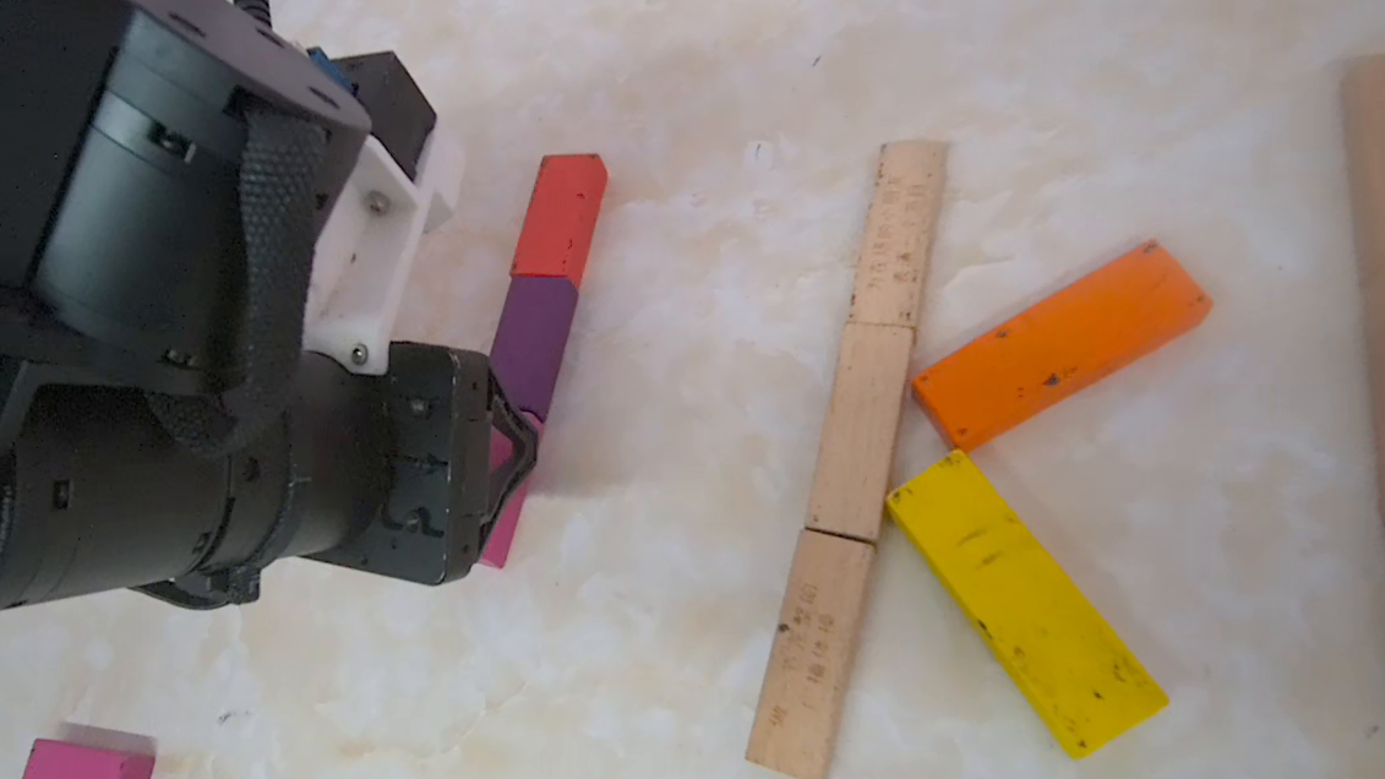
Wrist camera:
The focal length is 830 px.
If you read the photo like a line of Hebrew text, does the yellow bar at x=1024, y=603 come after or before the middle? Before
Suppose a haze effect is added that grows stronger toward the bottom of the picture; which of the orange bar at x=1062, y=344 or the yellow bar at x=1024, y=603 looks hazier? The yellow bar
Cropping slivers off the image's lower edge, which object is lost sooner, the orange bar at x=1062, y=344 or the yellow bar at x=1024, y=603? The yellow bar
